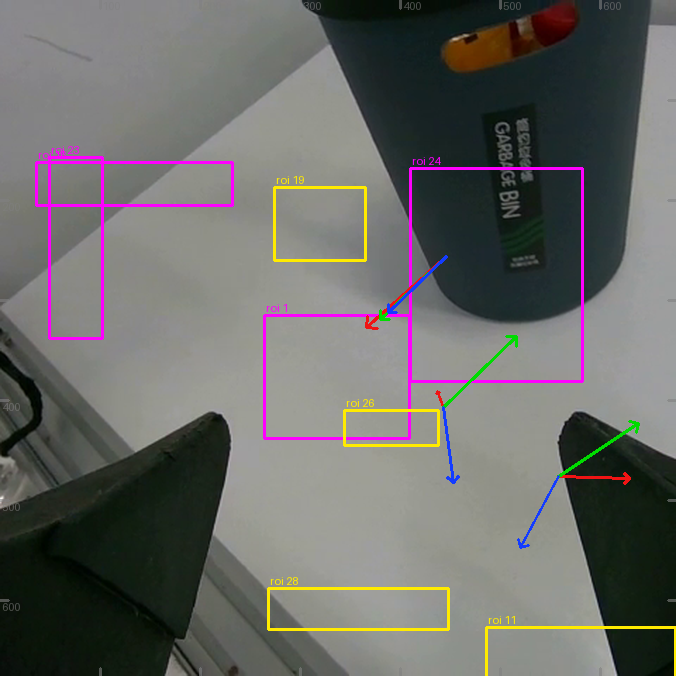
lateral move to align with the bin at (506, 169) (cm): right 6.0
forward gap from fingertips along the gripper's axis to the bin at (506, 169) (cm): 18.5
